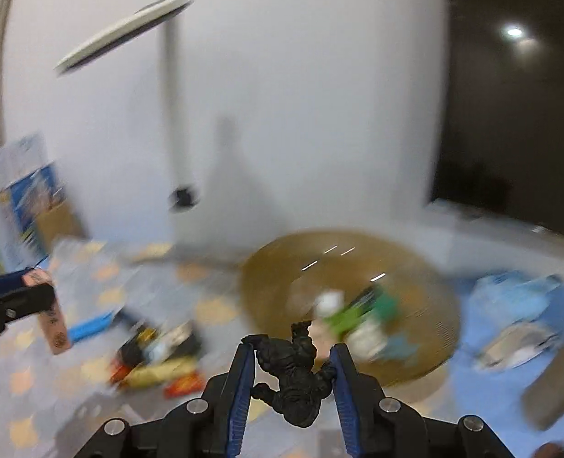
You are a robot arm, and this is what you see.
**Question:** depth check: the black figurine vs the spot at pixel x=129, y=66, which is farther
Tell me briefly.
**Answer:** Farther: the spot at pixel x=129, y=66

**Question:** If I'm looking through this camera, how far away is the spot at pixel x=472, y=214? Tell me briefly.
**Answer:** Roughly 296 mm.

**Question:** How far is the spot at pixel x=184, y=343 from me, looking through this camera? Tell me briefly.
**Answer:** Looks like 277 mm.

